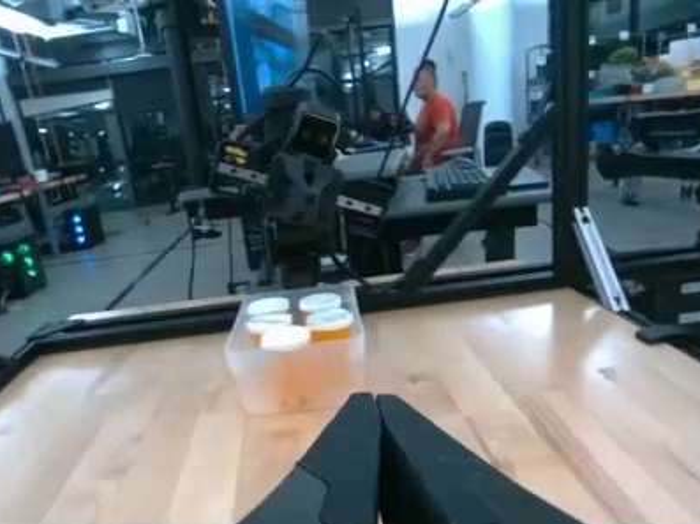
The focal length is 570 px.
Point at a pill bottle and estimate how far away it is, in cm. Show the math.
Location: (330, 323)
Opposite edges: (309, 327), (353, 322)
Apparent span = √((353 - 309)² + (327 - 322)²) = 44 px
Actual span ≈ 4.2 cm
Distance = focal length · actual span / apparent span = 570 · 4.2 / 44 = 54.4 cm
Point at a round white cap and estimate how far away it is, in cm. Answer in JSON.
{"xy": [272, 306], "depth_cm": 61.4}
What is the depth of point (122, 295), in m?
3.682
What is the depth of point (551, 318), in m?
0.659
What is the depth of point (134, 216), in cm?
551.0
